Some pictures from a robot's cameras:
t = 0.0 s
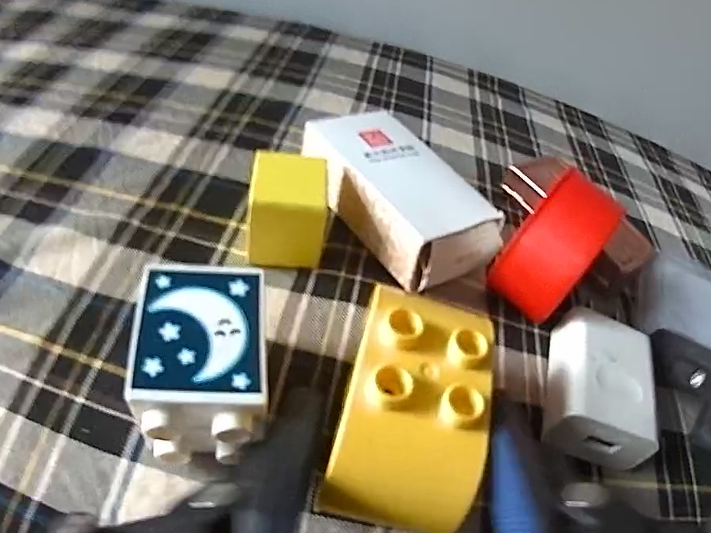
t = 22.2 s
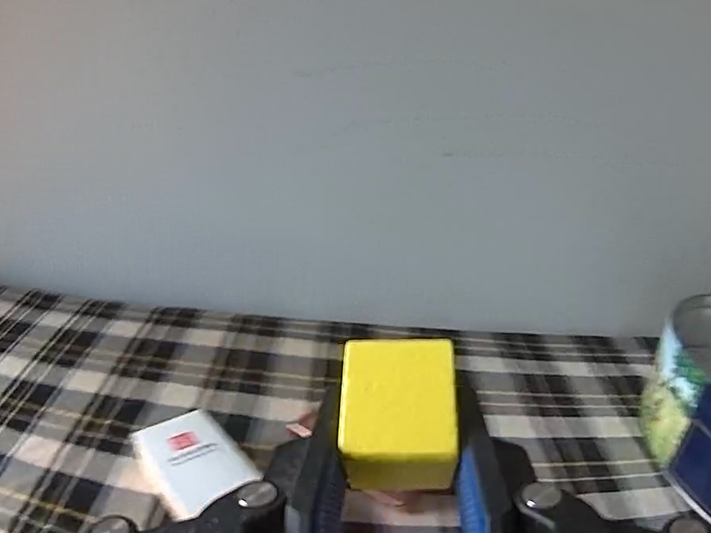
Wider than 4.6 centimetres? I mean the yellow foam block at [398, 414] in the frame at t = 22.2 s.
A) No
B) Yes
A) No

